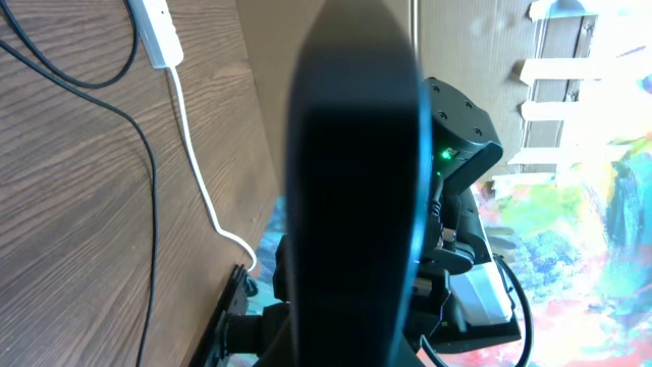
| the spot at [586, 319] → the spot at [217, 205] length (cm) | 146 |
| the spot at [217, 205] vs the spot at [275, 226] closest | spot at [217, 205] |
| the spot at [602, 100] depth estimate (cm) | 89 |
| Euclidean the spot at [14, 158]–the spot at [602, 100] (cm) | 121 |
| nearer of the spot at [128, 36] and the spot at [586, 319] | spot at [128, 36] |
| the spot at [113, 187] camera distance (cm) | 39 |
